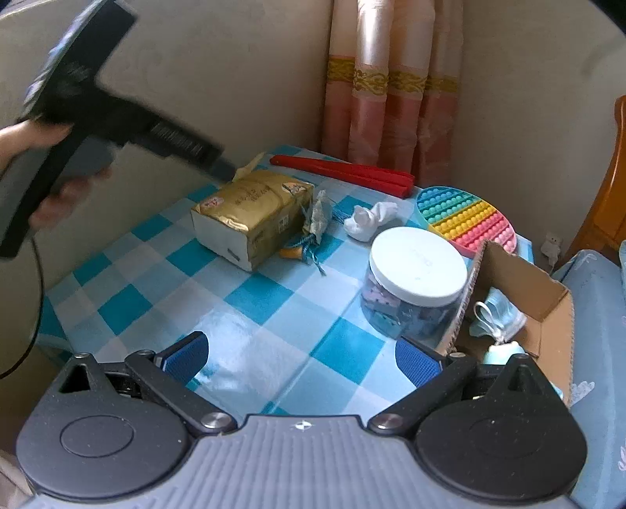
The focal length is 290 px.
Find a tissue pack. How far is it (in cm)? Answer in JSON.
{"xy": [250, 212], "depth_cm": 32.0}
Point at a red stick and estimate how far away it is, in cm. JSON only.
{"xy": [346, 168], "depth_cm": 51.7}
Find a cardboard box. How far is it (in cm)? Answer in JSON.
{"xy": [520, 282], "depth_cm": 27.8}
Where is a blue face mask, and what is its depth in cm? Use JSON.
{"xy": [497, 317], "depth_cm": 23.6}
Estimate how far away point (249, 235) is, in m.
0.301
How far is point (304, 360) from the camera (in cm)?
26.0
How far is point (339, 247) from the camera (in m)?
0.379
